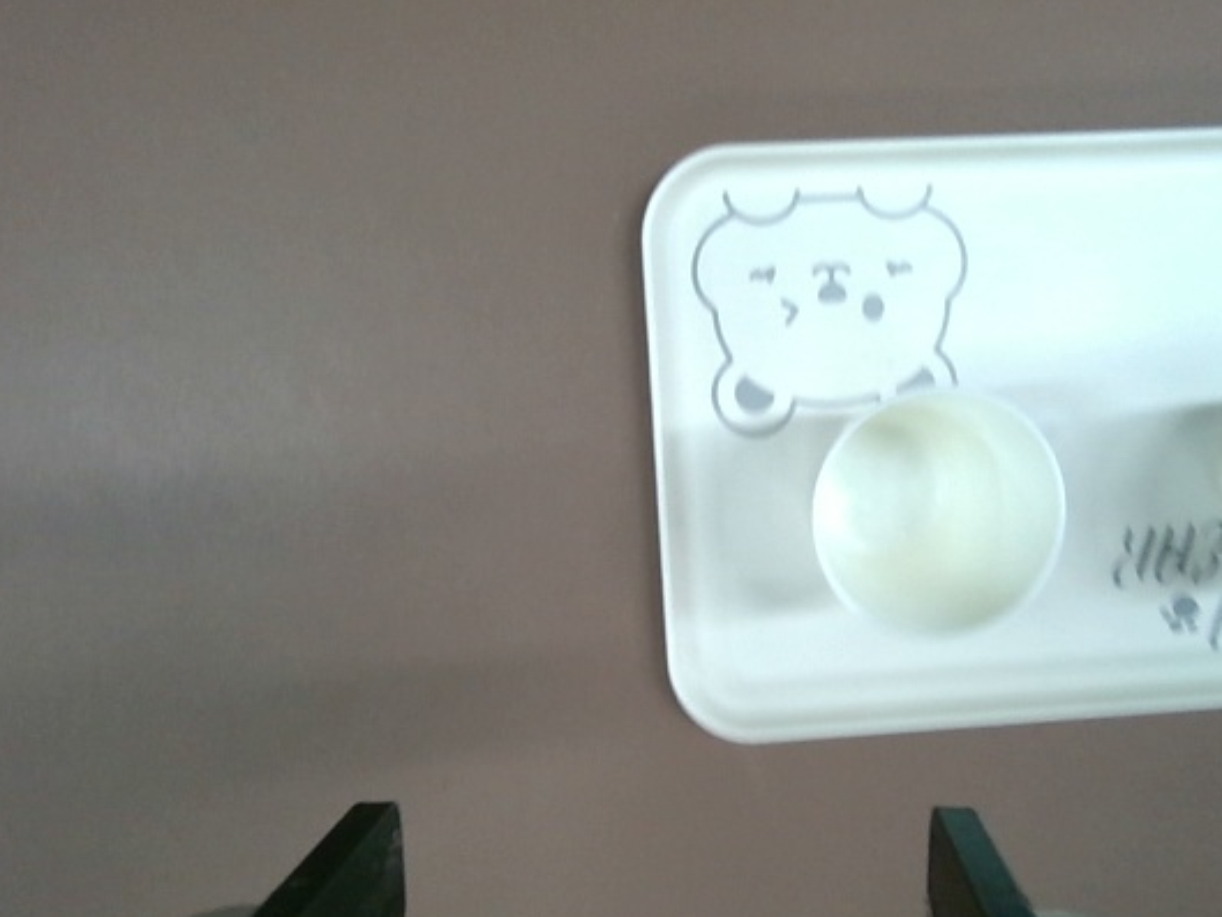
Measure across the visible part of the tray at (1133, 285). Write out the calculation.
Physical size ≈ 22.5 cm
Edges: (1044, 136), (1066, 718)
Apparent size = √((1066 − 1044)² + (718 − 136)²) = 582 px
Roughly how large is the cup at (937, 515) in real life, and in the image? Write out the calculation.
Physical size ≈ 8.6 cm
Edges: (937, 393), (937, 631)
Apparent size = 631 − 393 = 238 px
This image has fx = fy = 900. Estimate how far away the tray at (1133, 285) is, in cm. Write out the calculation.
Depth = focal length × physical size / apparent size = 900 × 22.5 / 582 = 34.8 cm
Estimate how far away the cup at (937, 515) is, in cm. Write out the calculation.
Depth = focal length × physical size / apparent size = 900 × 8.6 / 238 = 32.5 cm
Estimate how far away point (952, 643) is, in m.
0.355
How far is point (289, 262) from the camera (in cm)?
32.8
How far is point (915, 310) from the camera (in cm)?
33.9
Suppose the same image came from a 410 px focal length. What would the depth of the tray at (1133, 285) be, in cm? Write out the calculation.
Depth = focal length × physical size / apparent size = 410 × 22.5 / 582 = 15.9 cm
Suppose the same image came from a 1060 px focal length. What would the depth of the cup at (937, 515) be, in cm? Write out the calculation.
Depth = focal length × physical size / apparent size = 1060 × 8.6 / 238 = 38.3 cm
